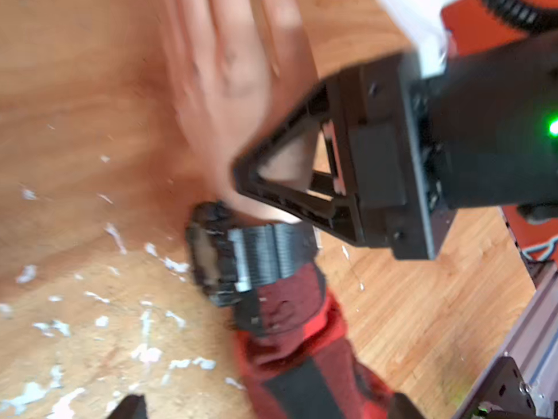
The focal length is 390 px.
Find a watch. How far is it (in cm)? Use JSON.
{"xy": [243, 258], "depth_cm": 20.4}
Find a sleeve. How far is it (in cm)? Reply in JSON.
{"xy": [320, 399], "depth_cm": 21.5}
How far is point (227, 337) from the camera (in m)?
0.278
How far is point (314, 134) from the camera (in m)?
0.200
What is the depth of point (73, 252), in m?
0.240
